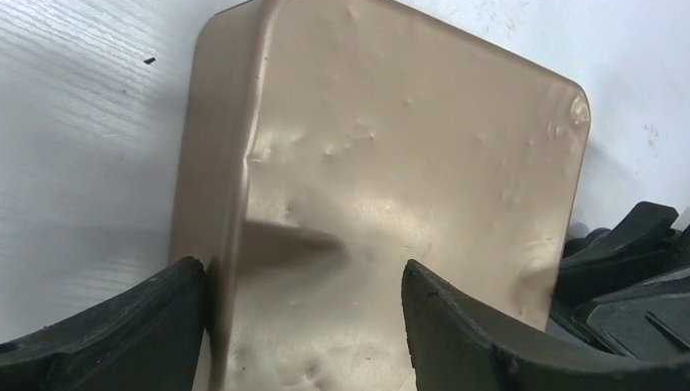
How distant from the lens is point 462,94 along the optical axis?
170 mm

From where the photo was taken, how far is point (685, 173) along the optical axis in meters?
0.509

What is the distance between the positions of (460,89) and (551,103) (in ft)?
0.184

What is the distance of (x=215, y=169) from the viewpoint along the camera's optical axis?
13.8cm

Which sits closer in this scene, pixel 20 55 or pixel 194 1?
pixel 20 55

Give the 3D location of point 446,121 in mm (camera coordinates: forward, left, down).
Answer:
(167, -38, -27)

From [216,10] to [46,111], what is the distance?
0.073 m

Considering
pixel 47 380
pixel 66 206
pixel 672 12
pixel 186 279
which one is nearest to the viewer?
pixel 47 380

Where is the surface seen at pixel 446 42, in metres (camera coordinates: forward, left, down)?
(0.161, -0.036, -0.054)

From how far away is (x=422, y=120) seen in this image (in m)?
0.160

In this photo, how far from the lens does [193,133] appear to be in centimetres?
16.1

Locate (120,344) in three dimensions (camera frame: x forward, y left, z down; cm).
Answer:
(8.0, 4.4, 2.9)

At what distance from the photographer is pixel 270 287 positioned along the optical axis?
134mm

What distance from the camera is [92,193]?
0.158m

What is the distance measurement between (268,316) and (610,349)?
18.4cm

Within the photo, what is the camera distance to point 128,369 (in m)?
0.083

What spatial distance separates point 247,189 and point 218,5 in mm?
89

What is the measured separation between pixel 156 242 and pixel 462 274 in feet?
0.422

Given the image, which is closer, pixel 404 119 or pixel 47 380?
pixel 47 380

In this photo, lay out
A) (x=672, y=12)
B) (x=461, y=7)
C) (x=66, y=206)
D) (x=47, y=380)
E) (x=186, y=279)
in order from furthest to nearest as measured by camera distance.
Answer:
(x=672, y=12) → (x=461, y=7) → (x=66, y=206) → (x=186, y=279) → (x=47, y=380)

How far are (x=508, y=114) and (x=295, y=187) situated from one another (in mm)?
102

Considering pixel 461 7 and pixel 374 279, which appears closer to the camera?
pixel 374 279

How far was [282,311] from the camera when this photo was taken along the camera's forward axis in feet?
0.451
